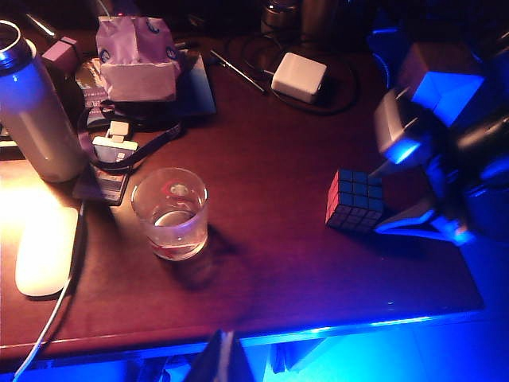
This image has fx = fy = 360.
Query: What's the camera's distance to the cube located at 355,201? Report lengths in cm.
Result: 44.8 cm or so.
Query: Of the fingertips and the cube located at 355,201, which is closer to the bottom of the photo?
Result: The fingertips are closer to the bottom edge than the cube located at 355,201.
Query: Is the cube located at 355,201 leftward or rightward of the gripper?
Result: Pretty sure it's right.
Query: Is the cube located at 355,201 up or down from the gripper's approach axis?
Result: Move the gripper down.
